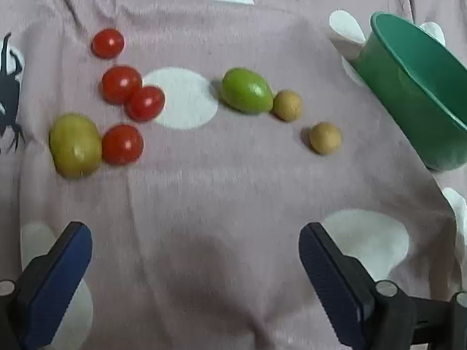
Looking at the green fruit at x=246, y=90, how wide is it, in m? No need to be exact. 0.04 m.
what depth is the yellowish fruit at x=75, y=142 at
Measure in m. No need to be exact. 0.17 m.
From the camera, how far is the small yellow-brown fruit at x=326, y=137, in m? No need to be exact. 0.22 m.
